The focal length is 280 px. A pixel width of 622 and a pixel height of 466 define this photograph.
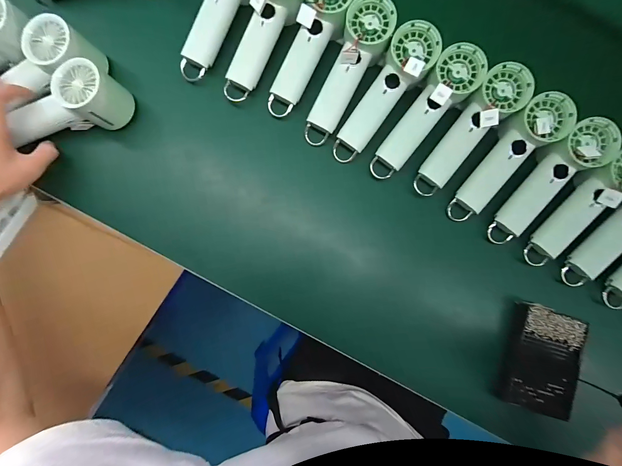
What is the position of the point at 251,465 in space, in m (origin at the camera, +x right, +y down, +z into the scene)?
(-0.059, 0.229, 0.277)

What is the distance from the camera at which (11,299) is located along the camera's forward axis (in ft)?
1.302

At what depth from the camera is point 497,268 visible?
410 millimetres

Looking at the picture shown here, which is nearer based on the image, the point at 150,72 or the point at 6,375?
the point at 6,375

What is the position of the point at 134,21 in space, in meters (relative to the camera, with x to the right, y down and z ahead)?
(-0.265, -0.316, 0.422)

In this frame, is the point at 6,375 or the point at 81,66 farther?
the point at 81,66

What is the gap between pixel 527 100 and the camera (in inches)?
14.36

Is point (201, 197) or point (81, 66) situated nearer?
point (81, 66)

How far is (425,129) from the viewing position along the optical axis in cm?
39.5

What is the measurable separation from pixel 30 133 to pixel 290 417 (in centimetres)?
55.8

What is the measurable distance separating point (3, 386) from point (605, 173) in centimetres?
73.5

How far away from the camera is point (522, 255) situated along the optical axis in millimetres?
399

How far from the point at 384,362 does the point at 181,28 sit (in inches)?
24.45

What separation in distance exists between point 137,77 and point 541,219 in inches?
24.32

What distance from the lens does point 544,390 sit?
0.380 m

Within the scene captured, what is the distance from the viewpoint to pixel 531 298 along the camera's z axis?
0.404m

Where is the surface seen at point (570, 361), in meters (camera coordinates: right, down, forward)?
(0.351, 0.175, 0.381)

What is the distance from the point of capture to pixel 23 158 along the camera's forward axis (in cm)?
34.2

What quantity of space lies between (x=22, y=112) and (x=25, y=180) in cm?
9.3

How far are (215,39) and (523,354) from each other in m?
0.610

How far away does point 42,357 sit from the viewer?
427 mm

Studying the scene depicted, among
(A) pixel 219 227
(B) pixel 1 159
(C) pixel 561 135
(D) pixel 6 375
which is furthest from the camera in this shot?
(A) pixel 219 227

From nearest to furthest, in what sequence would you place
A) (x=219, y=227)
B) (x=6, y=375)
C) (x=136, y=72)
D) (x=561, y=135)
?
(x=6, y=375) → (x=561, y=135) → (x=136, y=72) → (x=219, y=227)
